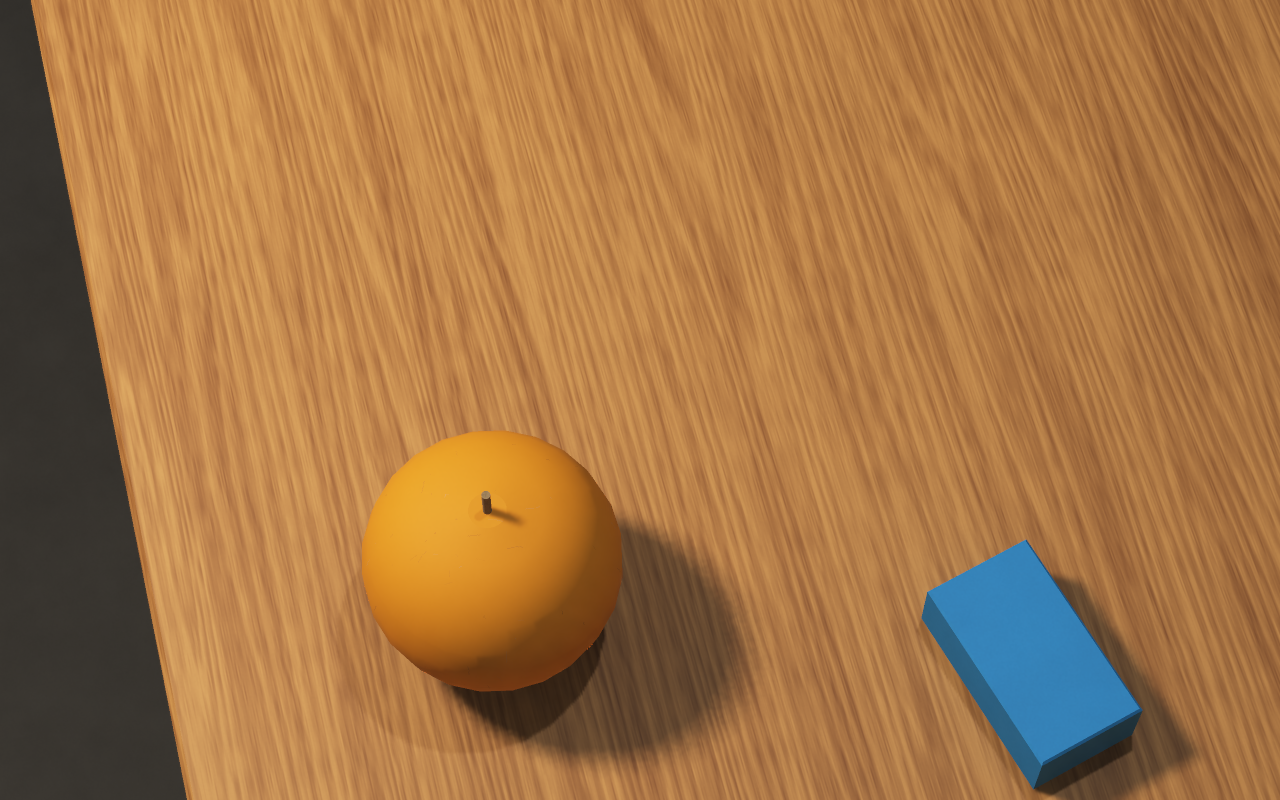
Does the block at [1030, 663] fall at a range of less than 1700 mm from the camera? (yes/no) Yes.
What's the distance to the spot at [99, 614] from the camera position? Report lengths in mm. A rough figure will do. 1588
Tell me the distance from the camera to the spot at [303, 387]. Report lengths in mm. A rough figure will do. 909
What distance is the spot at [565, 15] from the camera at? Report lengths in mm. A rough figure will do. 971
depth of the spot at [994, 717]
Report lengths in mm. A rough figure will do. 852
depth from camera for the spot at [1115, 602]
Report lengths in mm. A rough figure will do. 877
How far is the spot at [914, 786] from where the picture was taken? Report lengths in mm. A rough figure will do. 851
